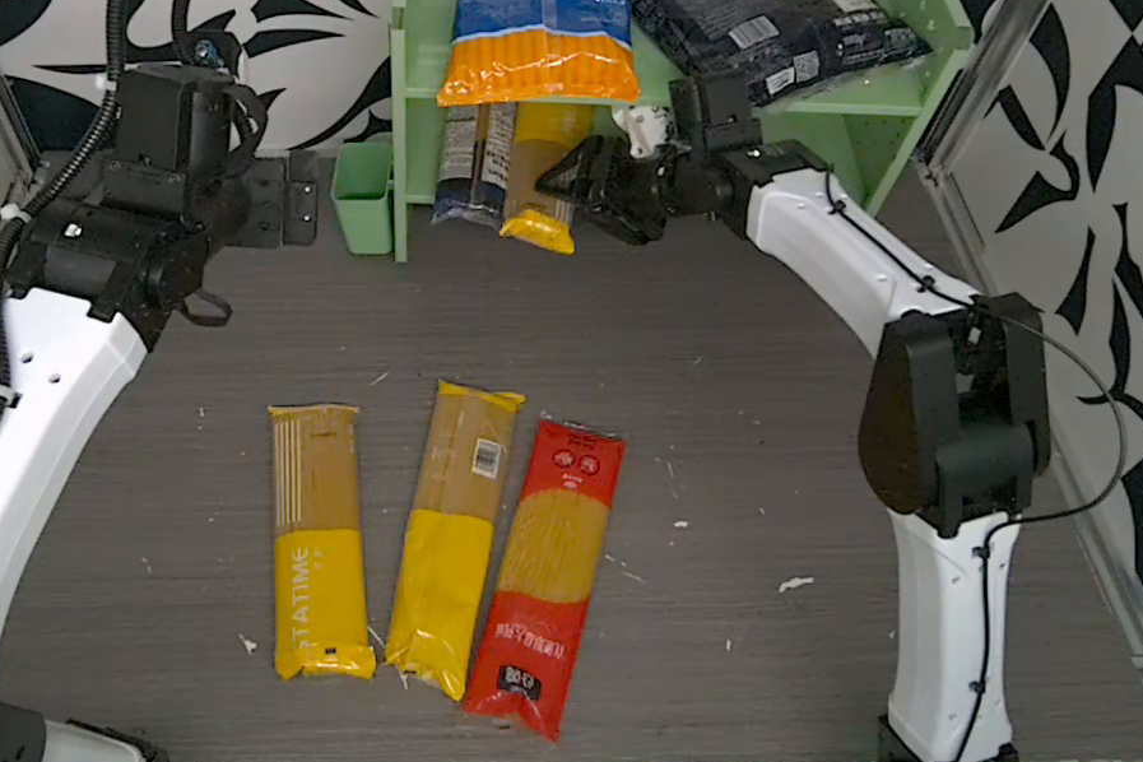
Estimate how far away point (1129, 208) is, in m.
0.942
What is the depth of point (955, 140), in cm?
123.3
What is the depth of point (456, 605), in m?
0.839
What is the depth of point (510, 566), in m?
0.875
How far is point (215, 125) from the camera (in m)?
0.564
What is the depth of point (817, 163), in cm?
73.3
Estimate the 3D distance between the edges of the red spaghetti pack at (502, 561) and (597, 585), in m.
0.088
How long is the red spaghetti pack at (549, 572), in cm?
28.1
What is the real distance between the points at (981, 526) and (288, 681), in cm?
55.1
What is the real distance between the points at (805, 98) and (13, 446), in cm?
72.3
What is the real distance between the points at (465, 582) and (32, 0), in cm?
80.1
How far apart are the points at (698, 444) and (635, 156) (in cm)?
30.2
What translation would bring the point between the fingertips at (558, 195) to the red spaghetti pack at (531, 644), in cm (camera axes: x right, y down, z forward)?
-4.1, 39.0, -15.3
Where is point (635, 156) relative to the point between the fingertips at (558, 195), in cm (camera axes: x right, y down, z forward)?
6.2, -3.2, -7.6
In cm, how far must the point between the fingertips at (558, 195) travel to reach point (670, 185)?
14.5
